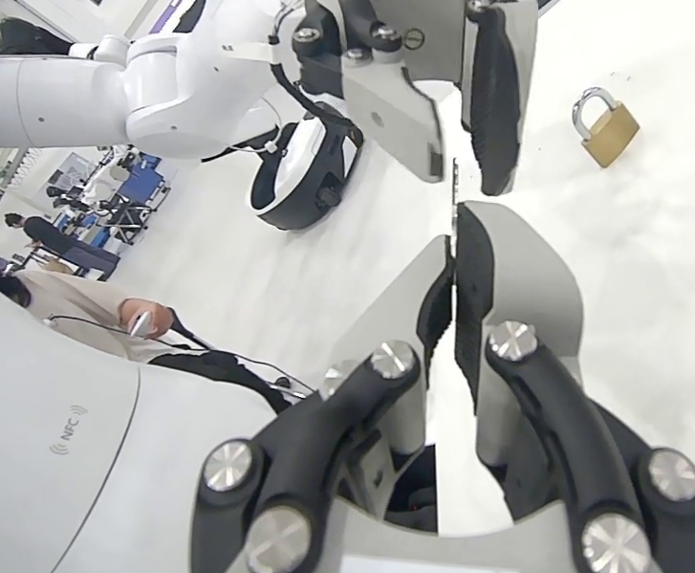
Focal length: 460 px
- Which is closer to the camera if you compare the surface at (271, 206) and the brass lock at (603, 125)?
- The brass lock at (603, 125), I think.
- How much is the distance from the surface at (683, 265) to the brass lock at (603, 125)?
- About 129 mm.
- Less than 100 mm from the camera: is that where the surface at (442, 36) is?
- No
- Determine whether the surface at (683, 265) or the surface at (225, 194) is closer to the camera.
- the surface at (683, 265)
- What's the depth of the surface at (316, 205) in this frame?
- I'd estimate 2053 mm.
